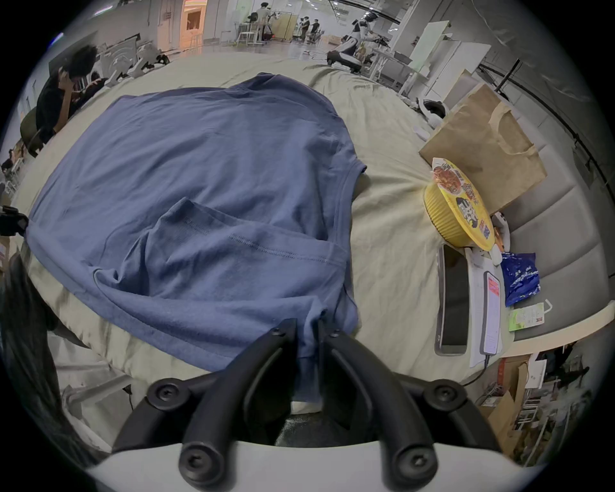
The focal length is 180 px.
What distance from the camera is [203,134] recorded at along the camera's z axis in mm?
210

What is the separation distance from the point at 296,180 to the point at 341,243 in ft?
0.30

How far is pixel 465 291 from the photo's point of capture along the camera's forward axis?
21.4 cm

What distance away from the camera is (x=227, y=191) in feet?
0.59

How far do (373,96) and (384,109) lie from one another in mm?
100

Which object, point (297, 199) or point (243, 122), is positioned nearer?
point (297, 199)

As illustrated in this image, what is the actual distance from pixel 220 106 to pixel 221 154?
15.7 cm

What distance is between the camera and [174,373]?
0.10 meters

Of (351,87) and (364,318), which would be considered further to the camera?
(351,87)

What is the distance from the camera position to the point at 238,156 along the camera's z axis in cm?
20.6

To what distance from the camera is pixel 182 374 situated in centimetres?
10.4

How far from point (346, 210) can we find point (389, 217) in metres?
0.07

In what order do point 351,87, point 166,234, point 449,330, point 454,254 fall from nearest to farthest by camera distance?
point 166,234 < point 449,330 < point 454,254 < point 351,87

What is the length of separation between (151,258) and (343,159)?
26.5 centimetres

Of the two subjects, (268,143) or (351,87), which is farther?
(351,87)

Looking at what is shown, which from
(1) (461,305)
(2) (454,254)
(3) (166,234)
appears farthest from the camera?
(2) (454,254)

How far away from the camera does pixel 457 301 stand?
20.0cm

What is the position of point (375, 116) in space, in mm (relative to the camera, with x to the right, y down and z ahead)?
(176, -337, 373)

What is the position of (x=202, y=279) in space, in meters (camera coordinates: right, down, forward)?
(-0.089, 0.028, 0.138)

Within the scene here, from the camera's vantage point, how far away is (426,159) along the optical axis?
1.109 feet

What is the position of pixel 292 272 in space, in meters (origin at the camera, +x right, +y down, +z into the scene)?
(-0.012, 0.021, 0.150)

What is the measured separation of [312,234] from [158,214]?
166 millimetres

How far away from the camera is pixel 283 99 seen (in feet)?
0.88
